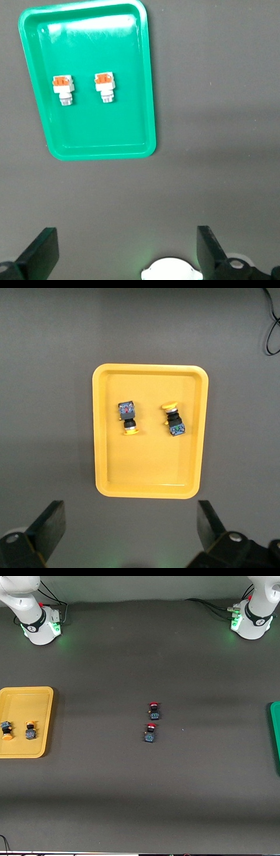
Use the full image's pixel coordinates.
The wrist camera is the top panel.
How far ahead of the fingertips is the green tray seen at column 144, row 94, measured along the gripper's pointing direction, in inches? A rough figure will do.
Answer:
15 in ahead.
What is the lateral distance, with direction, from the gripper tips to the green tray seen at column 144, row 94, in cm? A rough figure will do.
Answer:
Should be 1 cm right.
